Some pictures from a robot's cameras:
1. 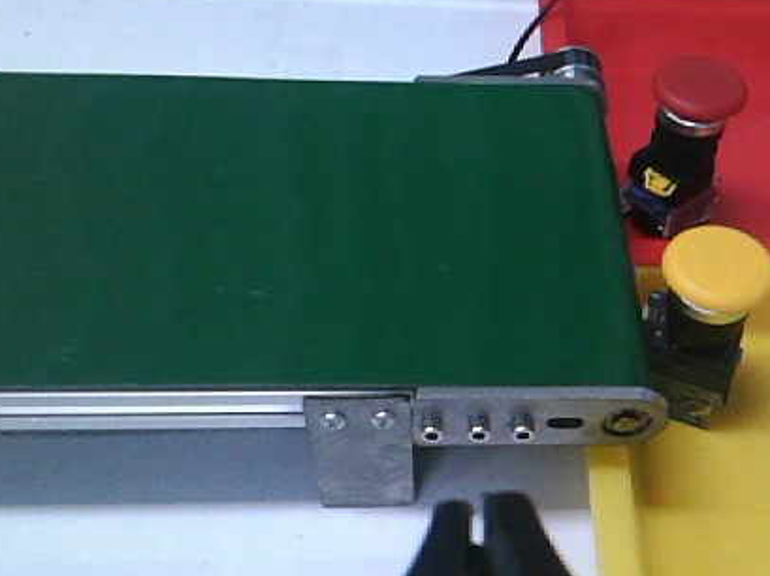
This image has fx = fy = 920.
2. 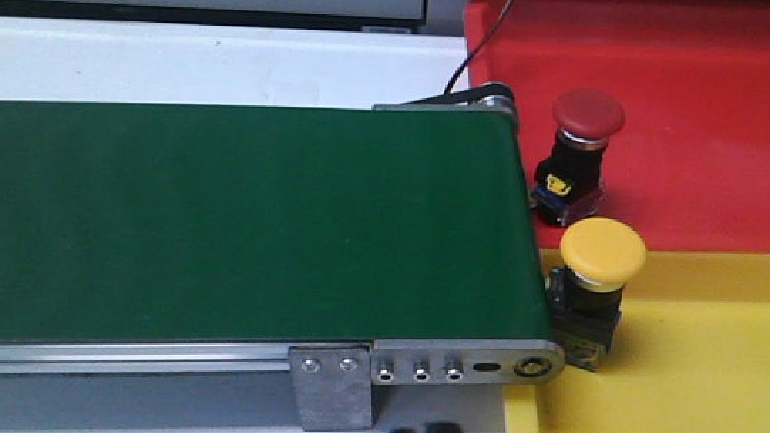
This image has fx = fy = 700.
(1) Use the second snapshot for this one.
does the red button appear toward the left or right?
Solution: right
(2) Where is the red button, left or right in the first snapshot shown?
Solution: right
